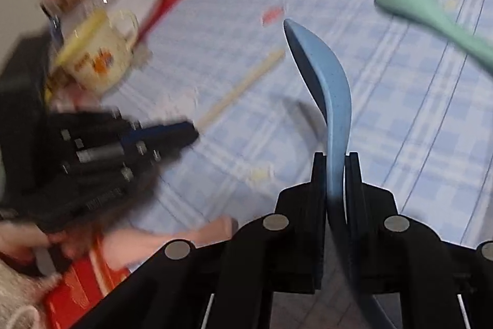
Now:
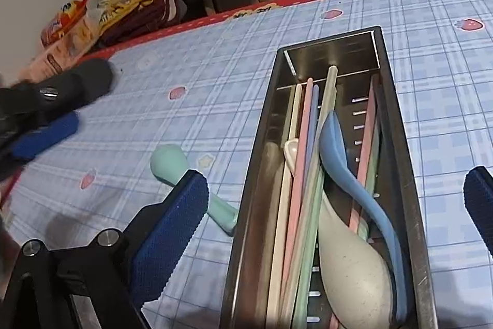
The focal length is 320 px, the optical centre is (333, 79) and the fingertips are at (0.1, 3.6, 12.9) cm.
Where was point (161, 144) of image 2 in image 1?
out of view
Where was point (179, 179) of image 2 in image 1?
[430, 12]
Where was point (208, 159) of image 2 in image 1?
[453, 1]
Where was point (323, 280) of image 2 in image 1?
out of view
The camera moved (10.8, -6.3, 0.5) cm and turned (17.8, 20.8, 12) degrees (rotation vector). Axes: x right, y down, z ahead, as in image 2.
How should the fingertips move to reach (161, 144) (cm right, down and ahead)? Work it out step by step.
In image 1: out of view, so can't triangulate
Estimated depth ≈ 29.3 cm
Right of the camera ≈ -17.9 cm
Down from the camera ≈ 6.7 cm
From the fingertips = (right, down, depth) - fingertips = (-17.9, 6.7, 29.3) - (0.1, 3.6, 12.9) = (-18.0, 3.1, 16.4) cm
Between the fingers? no
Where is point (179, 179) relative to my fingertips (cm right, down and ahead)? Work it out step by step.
In image 1: (430, 12)
Lens distortion: too large to triangulate
Estimated depth ≈ 23.3 cm
Right of the camera ≈ -12.8 cm
Down from the camera ≈ 8.2 cm
From the fingertips = (right, down, depth) - fingertips = (-12.8, 8.2, 23.3) - (0.1, 3.6, 12.9) = (-12.9, 4.6, 10.4) cm
Between the fingers? no
